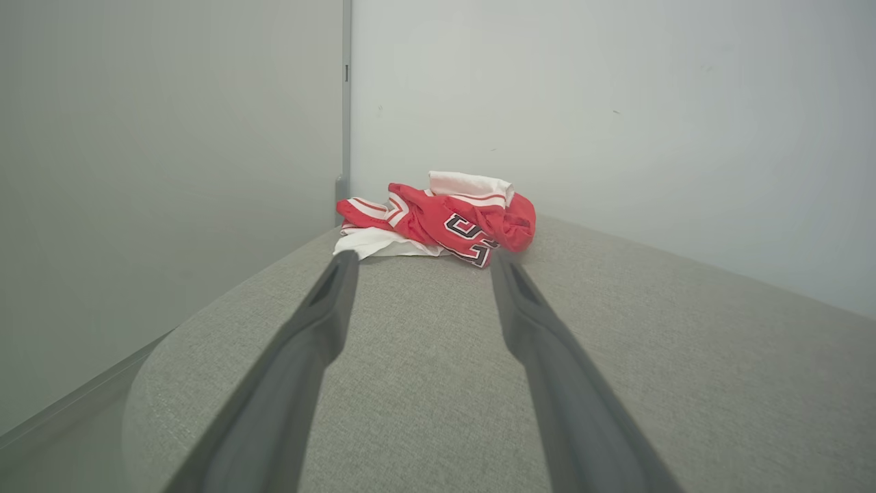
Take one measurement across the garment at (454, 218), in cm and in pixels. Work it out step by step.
Actual size ≈ 25.0 cm
Edge pixels: (336, 209), (534, 225)
Apparent size = sqrt((534 - 336)^2 + (225 - 209)^2) = 199 px
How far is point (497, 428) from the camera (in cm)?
22.6
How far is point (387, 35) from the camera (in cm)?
74.9
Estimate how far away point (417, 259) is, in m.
0.385
